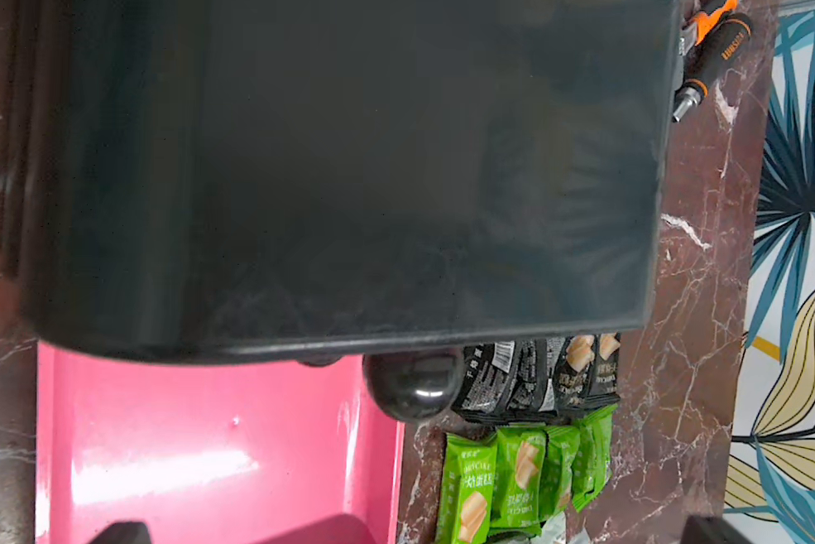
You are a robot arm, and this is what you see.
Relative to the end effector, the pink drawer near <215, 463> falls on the left.
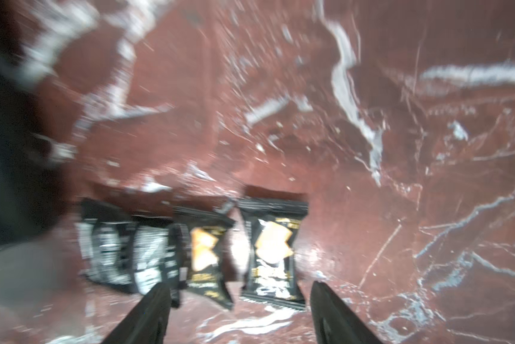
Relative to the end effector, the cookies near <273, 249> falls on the right.
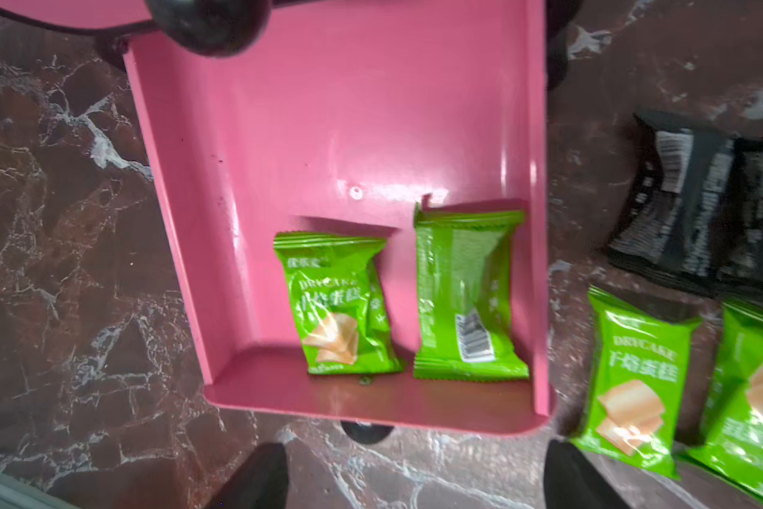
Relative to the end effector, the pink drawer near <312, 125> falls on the left.
